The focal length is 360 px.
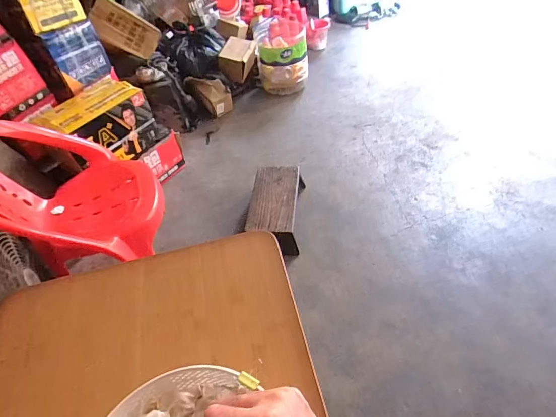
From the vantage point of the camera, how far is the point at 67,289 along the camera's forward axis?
616 mm

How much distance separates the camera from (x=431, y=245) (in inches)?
46.64

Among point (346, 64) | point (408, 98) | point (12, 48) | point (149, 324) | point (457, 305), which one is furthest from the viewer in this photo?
point (346, 64)

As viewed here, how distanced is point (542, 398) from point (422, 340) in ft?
0.956

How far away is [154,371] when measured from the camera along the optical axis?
1.644 ft

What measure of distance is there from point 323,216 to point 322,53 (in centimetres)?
144.6

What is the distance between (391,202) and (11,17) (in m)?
1.371

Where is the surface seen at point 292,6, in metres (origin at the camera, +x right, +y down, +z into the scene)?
(0.092, -1.294, 2.335)

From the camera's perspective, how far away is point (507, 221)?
1230mm

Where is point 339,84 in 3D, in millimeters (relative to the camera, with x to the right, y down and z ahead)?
(340, -689, 2021)

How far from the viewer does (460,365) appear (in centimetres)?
93.2

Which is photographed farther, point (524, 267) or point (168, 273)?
point (524, 267)

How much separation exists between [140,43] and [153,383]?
1495mm

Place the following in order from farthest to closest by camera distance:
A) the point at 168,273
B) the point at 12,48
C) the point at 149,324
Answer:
the point at 12,48 → the point at 168,273 → the point at 149,324

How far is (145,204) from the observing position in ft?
3.385

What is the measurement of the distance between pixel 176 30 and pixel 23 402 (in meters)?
1.827

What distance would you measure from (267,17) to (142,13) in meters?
0.716

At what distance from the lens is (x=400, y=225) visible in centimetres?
124.1

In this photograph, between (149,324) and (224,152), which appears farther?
(224,152)

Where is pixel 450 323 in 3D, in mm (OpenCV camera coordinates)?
(478, 318, 1006)

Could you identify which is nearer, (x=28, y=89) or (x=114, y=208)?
(x=114, y=208)

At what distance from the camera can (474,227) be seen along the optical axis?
1.226 metres

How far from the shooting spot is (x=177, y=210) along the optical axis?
4.534 feet
